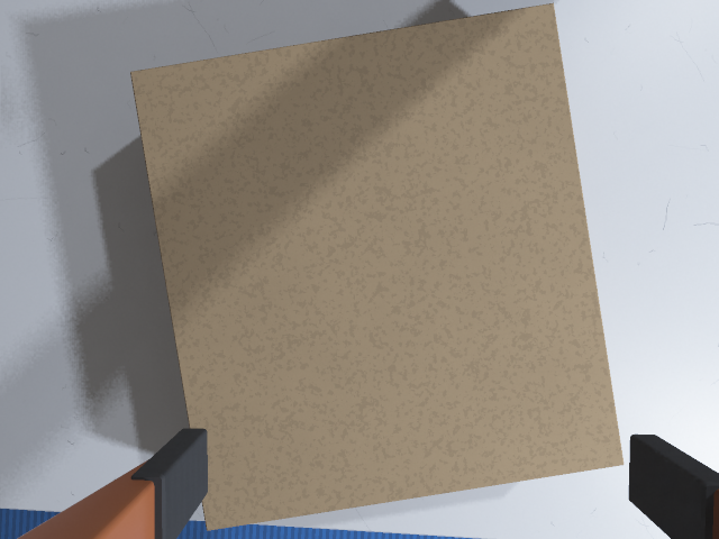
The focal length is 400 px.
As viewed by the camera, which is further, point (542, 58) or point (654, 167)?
point (654, 167)

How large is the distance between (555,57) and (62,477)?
0.383 metres

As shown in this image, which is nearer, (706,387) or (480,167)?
(480,167)

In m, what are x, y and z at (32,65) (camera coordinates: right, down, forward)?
(-0.208, -0.130, 0.252)

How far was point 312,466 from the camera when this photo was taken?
20.4 cm

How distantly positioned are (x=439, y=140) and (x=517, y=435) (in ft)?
0.513

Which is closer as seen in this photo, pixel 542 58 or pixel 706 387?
pixel 542 58

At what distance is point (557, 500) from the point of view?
25.5 cm

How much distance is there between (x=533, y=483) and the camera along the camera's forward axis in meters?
0.255

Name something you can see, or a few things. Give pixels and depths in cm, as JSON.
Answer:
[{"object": "box", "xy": [379, 266], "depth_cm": 20.3}]

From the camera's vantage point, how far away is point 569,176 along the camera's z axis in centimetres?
20.2

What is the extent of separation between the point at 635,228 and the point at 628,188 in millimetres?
26

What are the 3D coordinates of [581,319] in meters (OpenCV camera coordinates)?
(0.114, 0.026, 0.203)

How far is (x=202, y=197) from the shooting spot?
0.203m

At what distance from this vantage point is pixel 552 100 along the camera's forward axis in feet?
0.662

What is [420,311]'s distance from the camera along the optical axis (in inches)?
8.00

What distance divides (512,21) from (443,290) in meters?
0.141

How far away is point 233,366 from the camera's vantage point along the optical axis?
0.669 feet
